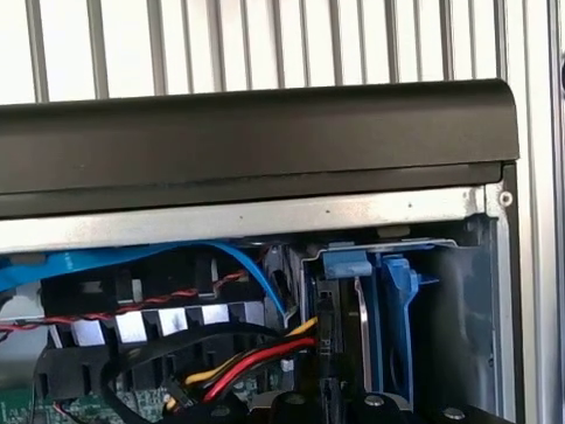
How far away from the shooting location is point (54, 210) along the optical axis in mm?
148

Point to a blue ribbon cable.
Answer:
(131, 256)

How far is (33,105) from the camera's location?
154 millimetres

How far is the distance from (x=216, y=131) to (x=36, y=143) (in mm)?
56

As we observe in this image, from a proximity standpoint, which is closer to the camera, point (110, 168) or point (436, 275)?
point (110, 168)

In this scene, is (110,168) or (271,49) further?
(271,49)

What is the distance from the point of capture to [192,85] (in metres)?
0.32

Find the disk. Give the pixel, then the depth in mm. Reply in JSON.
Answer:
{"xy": [339, 329], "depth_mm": 172}

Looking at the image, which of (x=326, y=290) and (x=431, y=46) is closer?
(x=326, y=290)

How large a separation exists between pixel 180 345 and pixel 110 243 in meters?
0.09

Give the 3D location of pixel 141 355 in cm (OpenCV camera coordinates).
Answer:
(-6.9, 7.0, 22.1)

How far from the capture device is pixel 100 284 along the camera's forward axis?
21.6cm

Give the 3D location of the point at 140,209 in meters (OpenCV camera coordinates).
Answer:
(-0.046, -0.001, 0.150)

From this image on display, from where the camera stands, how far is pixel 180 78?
1.063 feet

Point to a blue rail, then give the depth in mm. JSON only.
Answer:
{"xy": [395, 306], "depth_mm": 203}

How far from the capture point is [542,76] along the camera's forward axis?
0.34 metres

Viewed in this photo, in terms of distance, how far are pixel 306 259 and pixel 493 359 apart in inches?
3.24

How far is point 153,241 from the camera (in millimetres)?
150

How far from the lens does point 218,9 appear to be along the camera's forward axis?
325 mm

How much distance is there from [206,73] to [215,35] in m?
0.03
